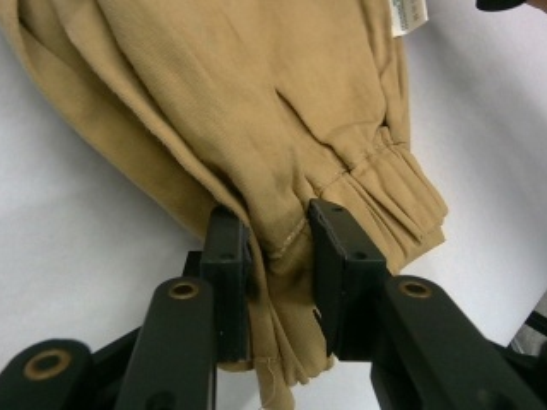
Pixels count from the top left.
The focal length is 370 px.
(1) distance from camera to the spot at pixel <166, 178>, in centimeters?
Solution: 9.5 centimeters
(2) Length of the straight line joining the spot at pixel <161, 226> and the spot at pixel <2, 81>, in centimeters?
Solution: 6.9 centimeters
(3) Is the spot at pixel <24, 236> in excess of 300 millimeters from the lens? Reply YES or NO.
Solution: NO
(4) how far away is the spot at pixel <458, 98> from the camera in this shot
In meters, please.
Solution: 0.245 meters
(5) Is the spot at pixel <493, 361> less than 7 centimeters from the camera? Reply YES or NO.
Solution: YES
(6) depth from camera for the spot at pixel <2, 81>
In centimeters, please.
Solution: 11.1 centimeters
